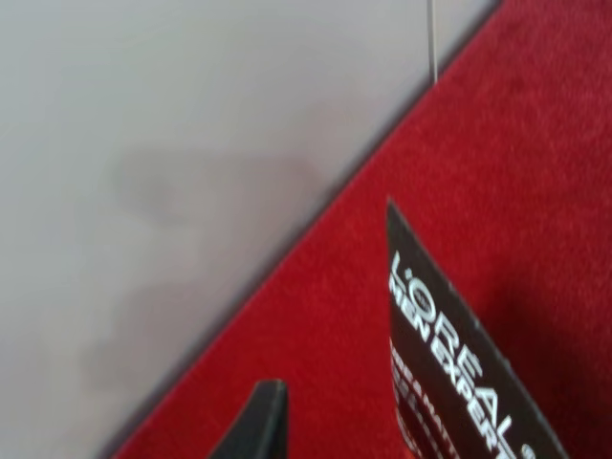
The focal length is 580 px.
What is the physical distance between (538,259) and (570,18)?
16.2 centimetres

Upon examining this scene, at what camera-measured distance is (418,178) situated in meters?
0.29

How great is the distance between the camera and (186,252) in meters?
0.23

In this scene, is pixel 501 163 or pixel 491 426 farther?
pixel 501 163

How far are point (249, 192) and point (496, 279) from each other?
11.2 centimetres

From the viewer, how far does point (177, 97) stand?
20.2 cm

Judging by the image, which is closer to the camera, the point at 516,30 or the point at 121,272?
the point at 121,272

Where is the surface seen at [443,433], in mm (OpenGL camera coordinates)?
(33, -51, -148)

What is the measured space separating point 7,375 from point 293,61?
15.7 cm

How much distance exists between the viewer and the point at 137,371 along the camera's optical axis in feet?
0.78

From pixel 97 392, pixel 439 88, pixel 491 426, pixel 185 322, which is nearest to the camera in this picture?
pixel 491 426

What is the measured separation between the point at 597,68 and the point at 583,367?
6.57 inches

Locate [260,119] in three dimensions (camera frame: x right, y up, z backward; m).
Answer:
(-0.021, 0.046, -0.238)

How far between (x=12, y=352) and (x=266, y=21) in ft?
0.48

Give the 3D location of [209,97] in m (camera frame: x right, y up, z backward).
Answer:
(-0.037, 0.049, -0.213)

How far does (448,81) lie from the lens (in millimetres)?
320

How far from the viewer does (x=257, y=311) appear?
263mm

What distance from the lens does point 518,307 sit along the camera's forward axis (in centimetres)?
23.9

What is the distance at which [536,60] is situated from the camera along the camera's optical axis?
317 mm

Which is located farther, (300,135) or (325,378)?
(300,135)

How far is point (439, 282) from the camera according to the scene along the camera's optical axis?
120 mm

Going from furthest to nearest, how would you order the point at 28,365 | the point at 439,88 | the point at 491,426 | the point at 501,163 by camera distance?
the point at 439,88
the point at 501,163
the point at 28,365
the point at 491,426

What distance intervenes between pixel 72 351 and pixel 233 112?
0.11 m
